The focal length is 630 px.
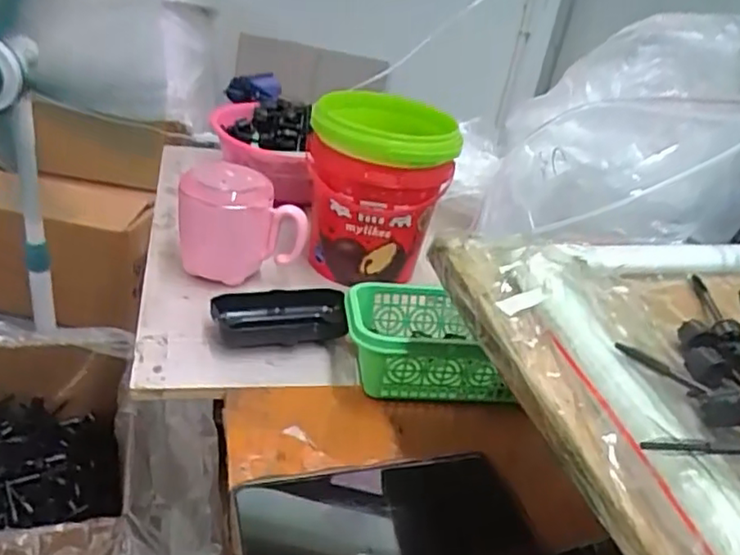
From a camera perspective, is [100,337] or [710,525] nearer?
[710,525]

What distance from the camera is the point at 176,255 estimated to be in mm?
604

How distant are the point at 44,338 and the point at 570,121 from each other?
0.76 meters

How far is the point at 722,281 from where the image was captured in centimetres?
40.6

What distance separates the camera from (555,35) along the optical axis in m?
1.71

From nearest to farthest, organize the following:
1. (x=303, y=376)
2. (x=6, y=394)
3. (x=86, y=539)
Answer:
(x=303, y=376)
(x=86, y=539)
(x=6, y=394)

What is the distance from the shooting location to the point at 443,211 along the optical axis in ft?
2.40

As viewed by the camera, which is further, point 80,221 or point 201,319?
point 80,221

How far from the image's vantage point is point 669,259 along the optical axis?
1.287 feet

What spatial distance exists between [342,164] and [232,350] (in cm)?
17.9

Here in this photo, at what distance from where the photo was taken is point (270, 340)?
19.40 inches

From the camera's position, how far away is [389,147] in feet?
1.67

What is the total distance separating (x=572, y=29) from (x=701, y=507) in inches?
66.09

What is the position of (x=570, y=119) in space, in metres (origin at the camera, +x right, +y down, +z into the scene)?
(0.202, -0.159, 0.636)

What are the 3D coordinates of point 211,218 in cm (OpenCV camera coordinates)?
(-13.1, -4.8, 52.3)

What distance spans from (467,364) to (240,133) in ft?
1.34

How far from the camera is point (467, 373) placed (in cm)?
45.3

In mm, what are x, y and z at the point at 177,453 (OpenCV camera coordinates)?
(-231, 211, 756)

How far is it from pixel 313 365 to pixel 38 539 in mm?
355

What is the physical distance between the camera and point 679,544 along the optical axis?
0.20 meters

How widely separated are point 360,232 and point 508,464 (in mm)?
237

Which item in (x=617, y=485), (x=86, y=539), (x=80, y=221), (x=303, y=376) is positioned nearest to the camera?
(x=617, y=485)
